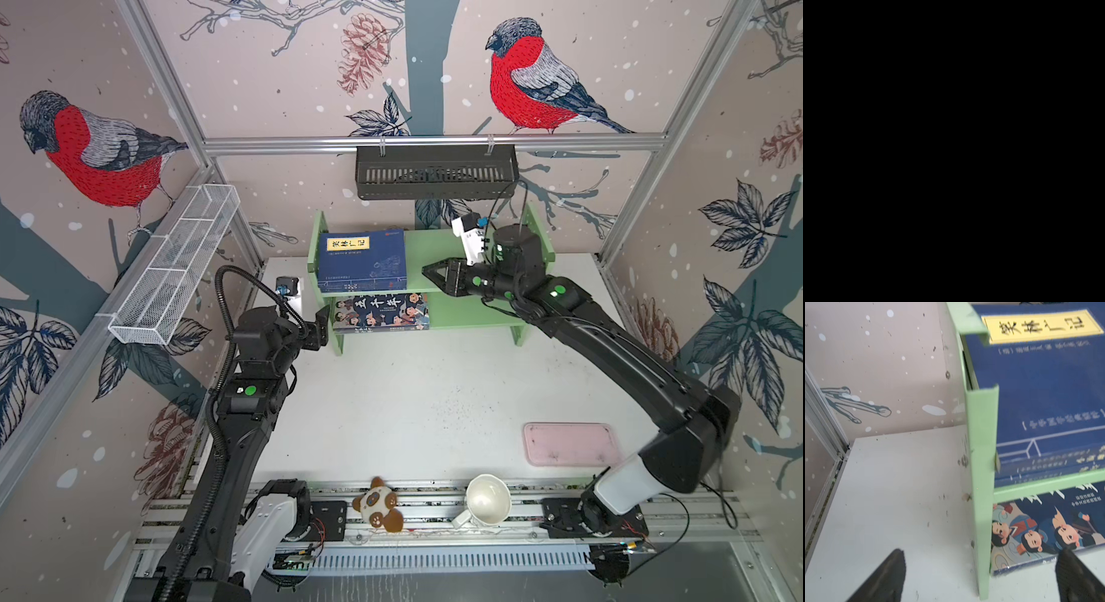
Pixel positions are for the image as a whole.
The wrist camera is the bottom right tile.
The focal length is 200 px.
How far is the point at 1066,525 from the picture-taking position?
229 mm

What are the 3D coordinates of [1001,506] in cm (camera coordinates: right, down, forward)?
(5.9, 6.3, 25.5)

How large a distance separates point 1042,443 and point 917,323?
44.1 cm

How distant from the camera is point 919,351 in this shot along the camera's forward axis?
476mm

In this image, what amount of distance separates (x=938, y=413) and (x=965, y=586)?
15.68 inches

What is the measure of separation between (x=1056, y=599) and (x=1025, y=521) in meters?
0.170

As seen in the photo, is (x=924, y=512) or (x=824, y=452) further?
(x=824, y=452)

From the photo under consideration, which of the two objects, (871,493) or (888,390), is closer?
(871,493)

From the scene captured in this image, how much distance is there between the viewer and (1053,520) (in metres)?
0.235

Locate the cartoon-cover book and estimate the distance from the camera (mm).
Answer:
(1083,524), 227 mm

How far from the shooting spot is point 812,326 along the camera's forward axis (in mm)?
433

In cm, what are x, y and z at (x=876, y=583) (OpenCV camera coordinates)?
(-2.7, 4.3, 7.9)

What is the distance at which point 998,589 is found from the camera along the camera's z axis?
0.331 metres

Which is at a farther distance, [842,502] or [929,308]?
[842,502]

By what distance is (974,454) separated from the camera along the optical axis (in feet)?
0.317

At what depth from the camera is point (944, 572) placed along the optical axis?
0.359 m

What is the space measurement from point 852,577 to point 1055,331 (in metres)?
0.436

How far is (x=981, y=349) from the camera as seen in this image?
0.134 meters
